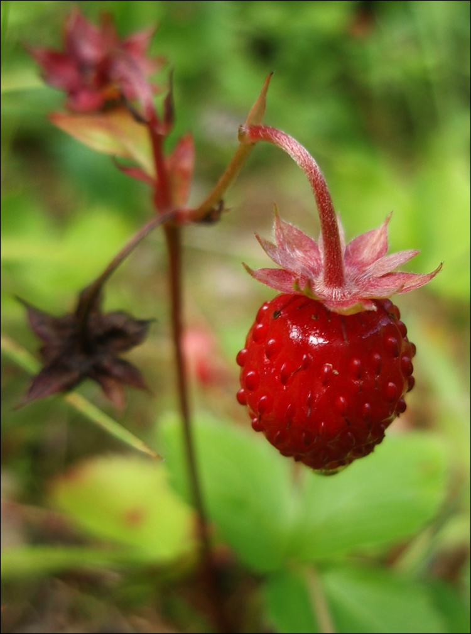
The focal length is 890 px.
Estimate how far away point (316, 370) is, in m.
0.057
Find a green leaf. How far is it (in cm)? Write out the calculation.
Location: (237, 487)
Opposite edges: (171, 415), (284, 557)
Size in the image = sqrt((284 - 171)**2 + (557 - 415)**2) = 181 px
Real size ~ 1.8 cm
Distance from the camera = focal length * real size / size in the image = 890 * 1.8 / 181 = 8.9 cm
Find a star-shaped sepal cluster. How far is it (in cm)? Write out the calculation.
Location: (354, 261)
Opposite edges: (246, 266), (434, 276)
Size in the image = sqrt((434 - 246)**2 + (276 - 266)**2) = 188 px
Real size ~ 1.2 cm
Distance from the camera = focal length * real size / size in the image = 890 * 1.2 / 188 = 5.7 cm
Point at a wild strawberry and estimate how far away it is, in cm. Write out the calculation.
Location: (326, 336)
Opposite edges: (297, 143), (331, 473)
Size in the image = sqrt((331 - 297)**2 + (473 - 143)**2) = 332 px
Real size ~ 2.1 cm
Distance from the camera = focal length * real size / size in the image = 890 * 2.1 / 332 = 5.6 cm
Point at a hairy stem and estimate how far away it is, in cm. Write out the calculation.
Location: (319, 194)
Opposite edges: (268, 125), (344, 281)
Size in the image = sqrt((344 - 268)**2 + (281 - 125)**2) = 174 px
Real size ~ 1.1 cm
Distance from the camera = focal length * real size / size in the image = 890 * 1.1 / 174 = 5.6 cm
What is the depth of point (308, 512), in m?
0.085
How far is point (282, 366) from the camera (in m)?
0.057
